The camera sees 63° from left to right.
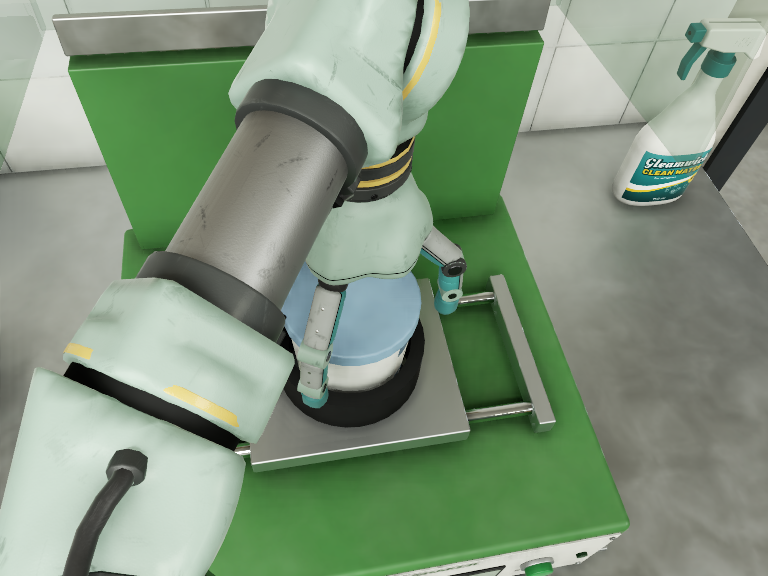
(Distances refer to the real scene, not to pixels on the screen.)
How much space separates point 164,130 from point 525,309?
0.375 m

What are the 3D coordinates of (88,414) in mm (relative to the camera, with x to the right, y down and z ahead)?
(-86, 37, 182)

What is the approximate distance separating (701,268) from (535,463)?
0.456 metres

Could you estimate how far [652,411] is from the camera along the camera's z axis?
70.7 cm

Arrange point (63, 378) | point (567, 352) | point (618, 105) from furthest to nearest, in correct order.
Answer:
point (618, 105) > point (567, 352) > point (63, 378)

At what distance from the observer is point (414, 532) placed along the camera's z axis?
0.495 meters

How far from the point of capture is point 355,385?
1.588ft

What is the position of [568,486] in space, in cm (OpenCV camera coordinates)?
(15.5, 16.7, 52.4)

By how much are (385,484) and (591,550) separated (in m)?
0.197

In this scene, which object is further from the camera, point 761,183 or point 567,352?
point 761,183

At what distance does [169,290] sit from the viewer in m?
0.194

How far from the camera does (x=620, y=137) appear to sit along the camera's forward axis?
97.9cm

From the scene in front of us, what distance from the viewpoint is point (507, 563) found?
526 millimetres

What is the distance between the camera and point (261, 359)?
21.2 cm

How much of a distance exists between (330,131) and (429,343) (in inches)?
13.75

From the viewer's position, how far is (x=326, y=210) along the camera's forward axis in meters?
0.247

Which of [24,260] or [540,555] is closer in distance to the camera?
[540,555]

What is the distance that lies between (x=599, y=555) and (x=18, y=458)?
0.579 m

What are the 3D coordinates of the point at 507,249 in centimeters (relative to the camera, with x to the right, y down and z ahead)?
(13.3, -4.1, 67.0)

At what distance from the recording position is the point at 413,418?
0.519 m

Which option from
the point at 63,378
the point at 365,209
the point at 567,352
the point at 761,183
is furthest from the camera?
the point at 761,183

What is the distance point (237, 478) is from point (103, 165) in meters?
0.807

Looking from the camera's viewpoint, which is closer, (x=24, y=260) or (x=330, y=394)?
(x=330, y=394)
